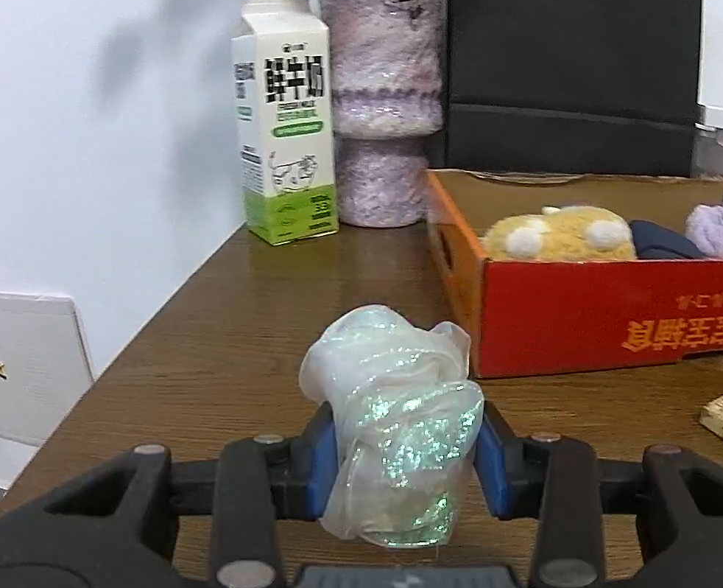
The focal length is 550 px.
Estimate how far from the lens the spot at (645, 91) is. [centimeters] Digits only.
45.6
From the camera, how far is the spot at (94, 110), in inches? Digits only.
25.9
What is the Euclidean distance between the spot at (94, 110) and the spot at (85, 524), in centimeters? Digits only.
73.1
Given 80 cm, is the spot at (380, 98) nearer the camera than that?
yes
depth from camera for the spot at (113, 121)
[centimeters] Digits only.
66.2
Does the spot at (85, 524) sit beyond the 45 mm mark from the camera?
yes
